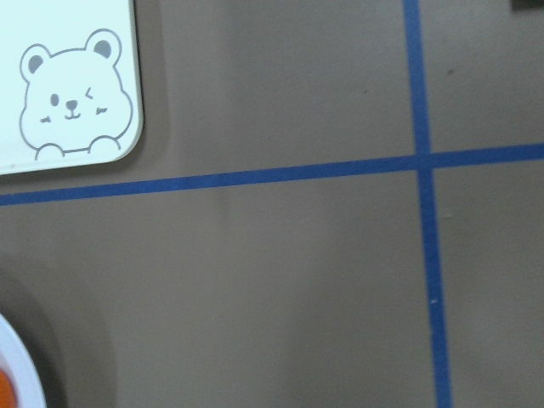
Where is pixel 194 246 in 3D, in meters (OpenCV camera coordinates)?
(-0.061, 0.034, 0.306)

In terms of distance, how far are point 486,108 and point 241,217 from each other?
0.179 meters

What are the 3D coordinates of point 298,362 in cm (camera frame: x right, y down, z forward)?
(1.9, 11.6, 28.5)

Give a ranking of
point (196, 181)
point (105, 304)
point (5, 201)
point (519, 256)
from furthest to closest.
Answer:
point (5, 201) → point (105, 304) → point (196, 181) → point (519, 256)

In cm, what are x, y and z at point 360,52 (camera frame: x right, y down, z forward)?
(6.0, -10.2, 26.7)

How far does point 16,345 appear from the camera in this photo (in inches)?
12.31

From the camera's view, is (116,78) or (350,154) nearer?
(350,154)

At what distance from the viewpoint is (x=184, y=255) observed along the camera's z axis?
0.308 meters

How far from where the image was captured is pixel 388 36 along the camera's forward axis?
26.2 cm

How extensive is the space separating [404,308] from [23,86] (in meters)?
0.364

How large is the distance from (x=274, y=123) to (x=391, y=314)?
0.156m

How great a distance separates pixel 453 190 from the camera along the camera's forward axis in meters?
0.254

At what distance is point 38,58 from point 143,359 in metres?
0.273

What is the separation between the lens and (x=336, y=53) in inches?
10.71

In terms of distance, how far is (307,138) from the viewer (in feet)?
0.916

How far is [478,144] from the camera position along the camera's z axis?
249mm

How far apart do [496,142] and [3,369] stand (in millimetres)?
440

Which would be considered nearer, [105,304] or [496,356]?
[496,356]

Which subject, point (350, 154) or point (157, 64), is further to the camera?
point (157, 64)

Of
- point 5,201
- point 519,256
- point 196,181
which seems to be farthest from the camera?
point 5,201

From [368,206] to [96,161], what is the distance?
0.720 feet

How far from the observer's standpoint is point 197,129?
30.3 cm

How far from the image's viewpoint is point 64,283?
342 mm
